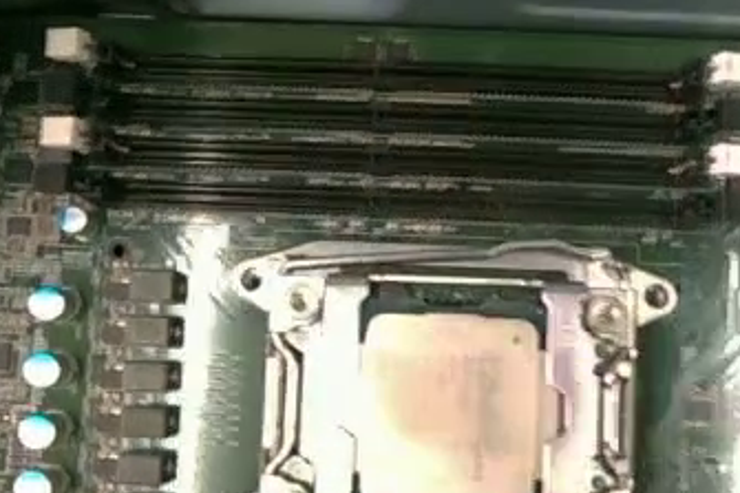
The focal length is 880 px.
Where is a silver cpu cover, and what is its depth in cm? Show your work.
Pixel: (305, 412)
Opposite edges: (266, 407), (637, 414)
Size in pixels = √((637 − 266)² + (414 − 407)²) = 371 px
Physical size ≈ 8.4 cm
Depth = focal length × physical size / size in pixels = 880 × 8.4 / 371 = 19.9 cm
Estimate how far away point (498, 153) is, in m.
0.206
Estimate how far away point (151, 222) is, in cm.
20.6
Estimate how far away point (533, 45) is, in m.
0.208
